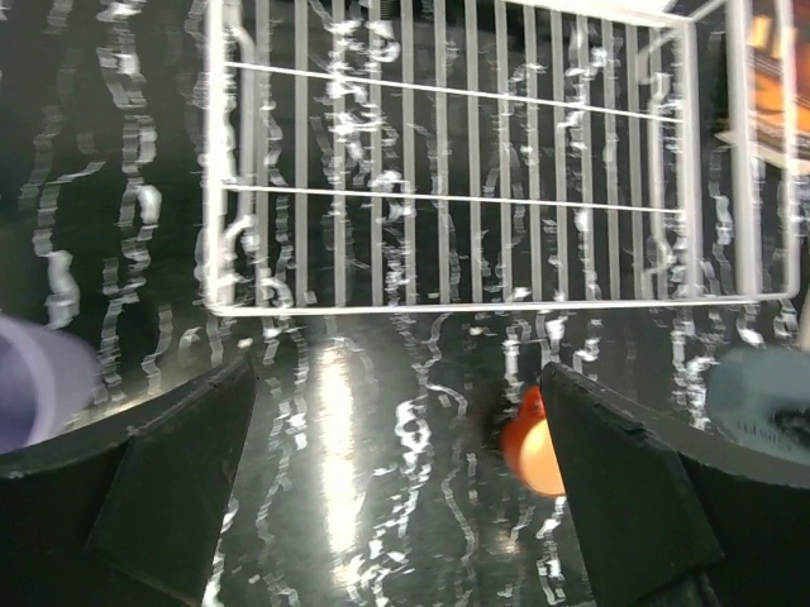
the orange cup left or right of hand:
right
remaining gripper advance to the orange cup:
8 cm
